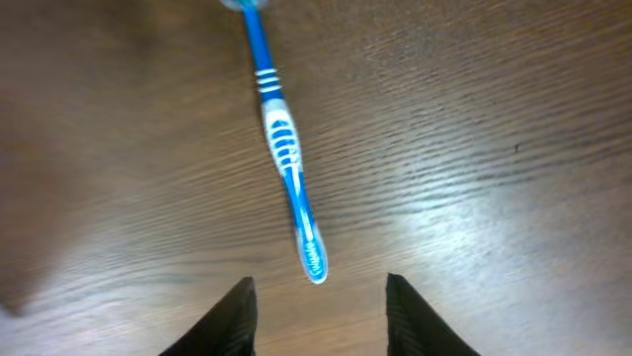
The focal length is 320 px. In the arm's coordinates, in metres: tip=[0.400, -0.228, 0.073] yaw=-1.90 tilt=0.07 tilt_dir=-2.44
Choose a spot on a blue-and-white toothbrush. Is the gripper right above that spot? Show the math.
Blue-and-white toothbrush: at (281, 134)
Going straight down, the gripper lands at: (304, 175)
Gap right in the picture ≈ -0.010 m
Gap up in the picture ≈ 0.023 m
Picture right, in the arm's axes = (cos(yaw), sin(yaw)) = (cos(-1.90), sin(-1.90)) = (-0.323, -0.946)
Picture up, in the arm's axes = (-sin(yaw), cos(yaw)) = (0.946, -0.323)
Move = gap right × picture right + gap up × picture up = -0.010 × (-0.323, -0.946) + 0.023 × (0.946, -0.323) = (0.025, 0.002) m
Goal = tip + move = (0.400, -0.228) + (0.025, 0.002) = (0.425, -0.226) m
Length of the move = √(0.025² + 0.002²) = 0.025 m
Lined up (within 0.02 m)? 0.025 ≥ 0.02, so no
